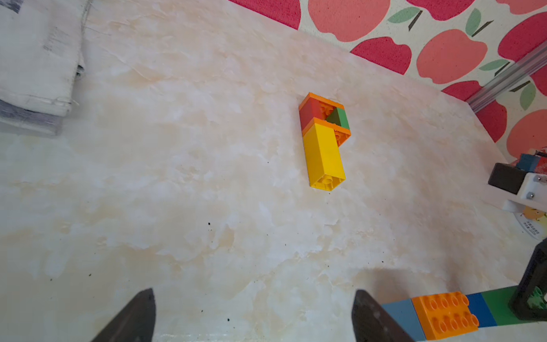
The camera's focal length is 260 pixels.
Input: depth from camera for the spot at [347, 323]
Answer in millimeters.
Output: Roughly 279 mm
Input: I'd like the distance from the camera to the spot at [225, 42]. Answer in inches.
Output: Roughly 16.2 in
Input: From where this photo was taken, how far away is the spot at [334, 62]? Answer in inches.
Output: Roughly 21.6 in
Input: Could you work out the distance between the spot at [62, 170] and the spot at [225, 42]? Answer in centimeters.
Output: Roughly 29.5 cm
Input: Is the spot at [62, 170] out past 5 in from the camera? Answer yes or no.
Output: Yes
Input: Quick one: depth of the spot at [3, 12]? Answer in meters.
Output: Roughly 0.205 m
